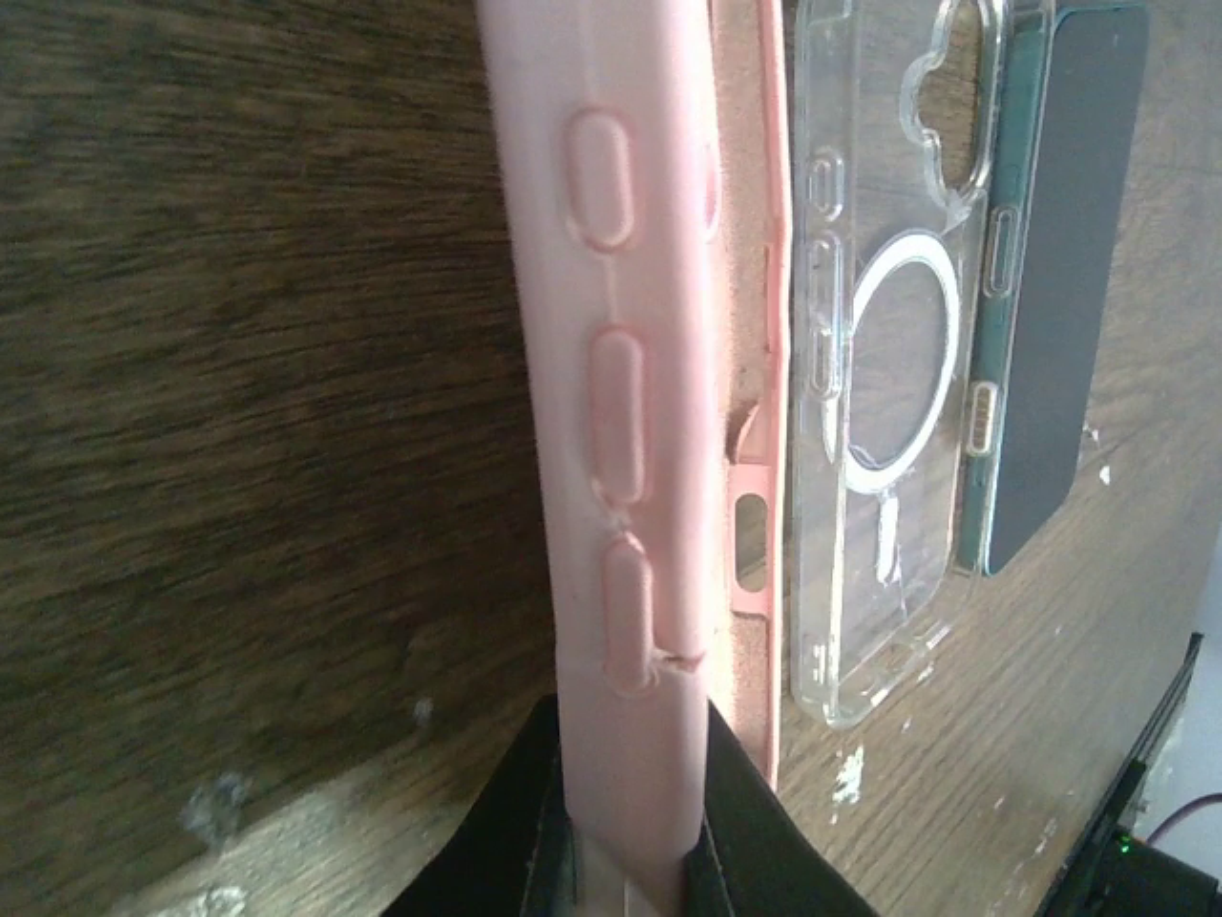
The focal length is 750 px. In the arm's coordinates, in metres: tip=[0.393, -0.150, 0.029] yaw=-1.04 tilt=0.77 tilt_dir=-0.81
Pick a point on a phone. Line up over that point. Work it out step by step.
Phone: pixel (1075, 65)
Going straight down, the gripper lands at: (533, 680)
Gap right in the image: about 0.149 m
Gap up in the image: about 0.099 m
Image right, in the arm's axes = (cos(yaw), sin(yaw)) = (cos(-1.04), sin(-1.04)) = (0.506, -0.862)
Image up, in the arm's axes = (-sin(yaw), cos(yaw)) = (0.862, 0.506)
Move = gap right * image right + gap up * image up = 0.149 * (0.506, -0.862) + 0.099 * (0.862, 0.506) = (0.161, -0.078) m
New position = tip + move = (0.393, -0.150) + (0.161, -0.078) = (0.554, -0.228) m
Distance to move = sqrt(0.161^2 + (-0.078)^2) = 0.179 m
Already lined up (within 0.02 m)? 0.179 >= 0.02, so no
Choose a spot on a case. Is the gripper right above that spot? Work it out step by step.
Case: pixel (888, 237)
Going straight down, the gripper lands at: (533, 680)
Gap right in the image: about 0.087 m
Gap up in the image: about 0.061 m
Image right, in the arm's axes = (cos(yaw), sin(yaw)) = (cos(-1.04), sin(-1.04)) = (0.506, -0.862)
Image up, in the arm's axes = (-sin(yaw), cos(yaw)) = (0.862, 0.506)
Move = gap right * image right + gap up * image up = 0.087 * (0.506, -0.862) + 0.061 * (0.862, 0.506) = (0.097, -0.044) m
New position = tip + move = (0.393, -0.150) + (0.097, -0.044) = (0.490, -0.194) m
Distance to move = sqrt(0.097^2 + (-0.044)^2) = 0.107 m
Lined up (within 0.02 m)? 0.107 >= 0.02, so no
